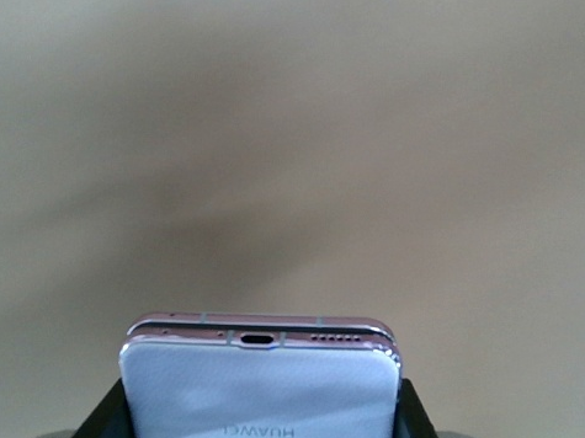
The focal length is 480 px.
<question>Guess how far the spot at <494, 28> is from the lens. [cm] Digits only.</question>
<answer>26.6</answer>
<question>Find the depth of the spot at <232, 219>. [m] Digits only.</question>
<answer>0.285</answer>
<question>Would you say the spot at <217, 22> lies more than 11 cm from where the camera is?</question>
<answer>Yes</answer>
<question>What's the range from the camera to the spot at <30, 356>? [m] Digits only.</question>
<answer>0.297</answer>
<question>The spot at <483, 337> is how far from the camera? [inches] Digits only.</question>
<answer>15.1</answer>
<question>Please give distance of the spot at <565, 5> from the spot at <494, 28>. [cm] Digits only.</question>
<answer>4.5</answer>
